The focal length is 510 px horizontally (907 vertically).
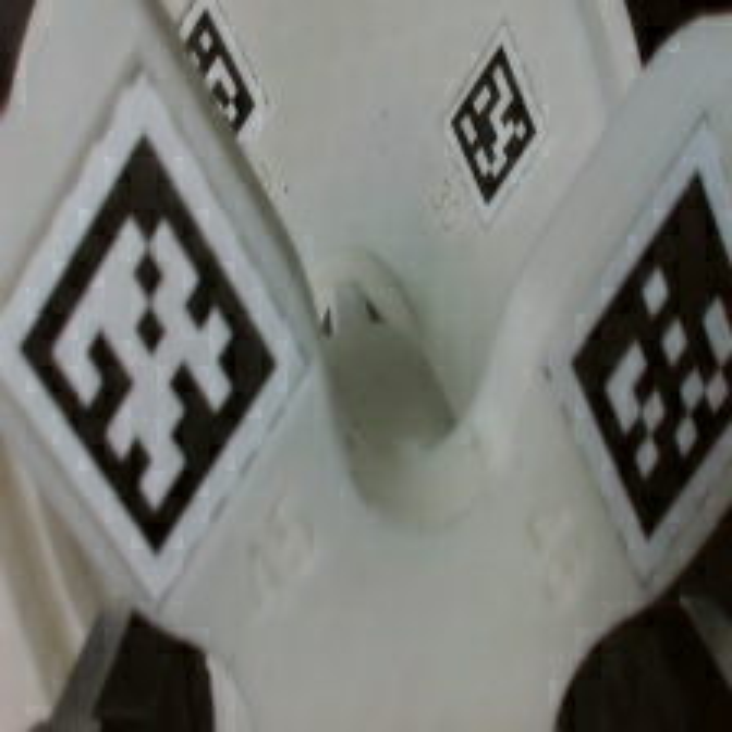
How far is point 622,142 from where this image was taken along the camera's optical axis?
58 millimetres

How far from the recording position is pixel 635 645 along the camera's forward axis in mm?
71

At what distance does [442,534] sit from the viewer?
6.3 cm

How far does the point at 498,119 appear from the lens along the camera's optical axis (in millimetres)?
168

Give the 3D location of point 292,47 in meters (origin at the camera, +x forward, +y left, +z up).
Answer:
(0.157, 0.024, 0.054)

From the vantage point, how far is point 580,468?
6.3cm

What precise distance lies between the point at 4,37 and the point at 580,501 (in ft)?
0.545

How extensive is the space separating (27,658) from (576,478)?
16.0cm

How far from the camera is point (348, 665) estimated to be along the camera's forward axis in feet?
0.214

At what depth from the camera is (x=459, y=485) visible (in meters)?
0.065

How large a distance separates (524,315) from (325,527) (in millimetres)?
28

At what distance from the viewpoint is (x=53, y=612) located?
158 mm

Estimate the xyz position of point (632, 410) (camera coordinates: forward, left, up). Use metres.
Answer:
(0.061, -0.031, -0.003)

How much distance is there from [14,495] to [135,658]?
0.363ft

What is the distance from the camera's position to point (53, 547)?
0.526ft

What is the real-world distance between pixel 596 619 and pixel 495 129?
0.389 ft

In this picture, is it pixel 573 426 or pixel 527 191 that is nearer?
pixel 573 426

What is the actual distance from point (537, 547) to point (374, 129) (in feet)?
0.378

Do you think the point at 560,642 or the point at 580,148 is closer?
the point at 560,642

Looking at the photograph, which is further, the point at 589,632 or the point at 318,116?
the point at 318,116

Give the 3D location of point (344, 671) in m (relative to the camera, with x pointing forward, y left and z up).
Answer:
(0.065, 0.003, -0.022)
